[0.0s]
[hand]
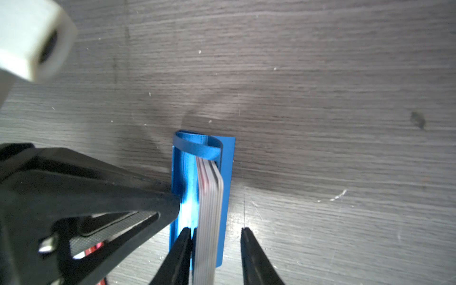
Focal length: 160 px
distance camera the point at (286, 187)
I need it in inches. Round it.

5

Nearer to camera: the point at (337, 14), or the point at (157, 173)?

point at (337, 14)

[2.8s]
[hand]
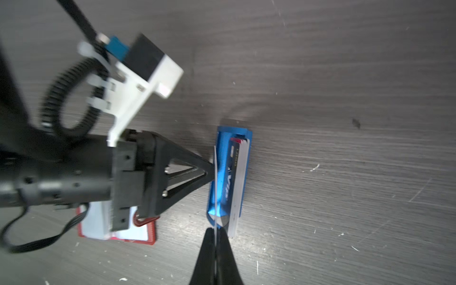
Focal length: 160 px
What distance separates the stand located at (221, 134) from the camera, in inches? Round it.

8

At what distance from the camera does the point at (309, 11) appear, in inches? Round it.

7

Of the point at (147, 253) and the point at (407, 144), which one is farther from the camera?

point at (147, 253)

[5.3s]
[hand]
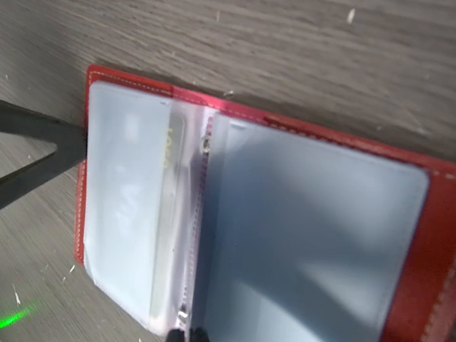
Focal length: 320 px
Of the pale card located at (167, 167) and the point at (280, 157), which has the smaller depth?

point at (280, 157)

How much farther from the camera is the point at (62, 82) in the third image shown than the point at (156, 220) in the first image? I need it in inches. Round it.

3

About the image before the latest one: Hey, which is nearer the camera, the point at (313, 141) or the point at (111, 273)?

point at (313, 141)

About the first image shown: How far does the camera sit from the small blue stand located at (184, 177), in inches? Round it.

5

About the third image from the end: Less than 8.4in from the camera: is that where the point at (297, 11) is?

yes

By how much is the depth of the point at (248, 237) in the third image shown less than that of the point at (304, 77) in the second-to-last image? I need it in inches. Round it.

3

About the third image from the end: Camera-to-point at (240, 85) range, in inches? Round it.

4

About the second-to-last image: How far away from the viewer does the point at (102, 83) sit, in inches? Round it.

6

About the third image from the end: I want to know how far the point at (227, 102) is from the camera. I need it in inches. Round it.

5

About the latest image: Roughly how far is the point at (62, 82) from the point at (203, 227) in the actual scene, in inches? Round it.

5

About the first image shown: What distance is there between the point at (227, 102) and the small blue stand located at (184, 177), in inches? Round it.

2

